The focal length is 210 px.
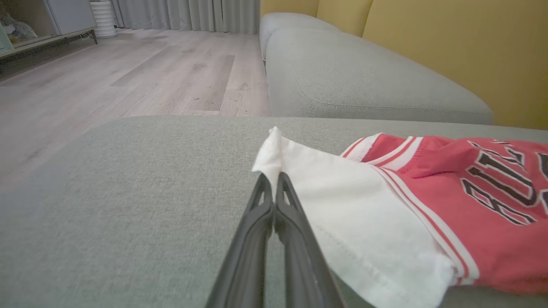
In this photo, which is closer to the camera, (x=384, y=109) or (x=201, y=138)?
(x=201, y=138)

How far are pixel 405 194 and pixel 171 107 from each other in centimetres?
118.9

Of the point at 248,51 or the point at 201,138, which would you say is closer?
the point at 201,138

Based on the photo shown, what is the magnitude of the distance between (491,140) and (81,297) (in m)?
0.348

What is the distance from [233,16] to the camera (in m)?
2.908

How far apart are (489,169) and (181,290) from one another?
0.825ft

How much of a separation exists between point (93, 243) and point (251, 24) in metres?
3.523

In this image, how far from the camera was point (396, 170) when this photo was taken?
0.608 ft

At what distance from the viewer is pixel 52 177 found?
0.661ft

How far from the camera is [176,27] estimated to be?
9.488ft

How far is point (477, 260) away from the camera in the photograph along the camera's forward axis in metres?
0.116

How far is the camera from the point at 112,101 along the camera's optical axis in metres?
1.111

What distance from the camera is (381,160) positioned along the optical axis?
0.648ft

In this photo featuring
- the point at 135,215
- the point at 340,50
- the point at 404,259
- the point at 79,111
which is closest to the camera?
the point at 404,259

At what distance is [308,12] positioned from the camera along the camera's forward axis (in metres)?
2.212

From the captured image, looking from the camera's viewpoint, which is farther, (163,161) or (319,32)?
(319,32)

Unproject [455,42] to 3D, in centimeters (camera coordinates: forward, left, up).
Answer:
(69.5, -62.9, 42.2)

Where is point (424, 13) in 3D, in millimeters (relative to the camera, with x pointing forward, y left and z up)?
(834, -624, 624)

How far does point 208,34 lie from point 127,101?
2.152 meters

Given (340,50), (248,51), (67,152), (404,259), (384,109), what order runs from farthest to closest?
(248,51)
(340,50)
(384,109)
(67,152)
(404,259)

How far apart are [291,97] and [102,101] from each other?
1131 millimetres

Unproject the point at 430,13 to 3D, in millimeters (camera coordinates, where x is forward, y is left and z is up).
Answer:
(801, -626, 603)

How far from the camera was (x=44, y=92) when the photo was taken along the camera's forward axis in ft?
3.786
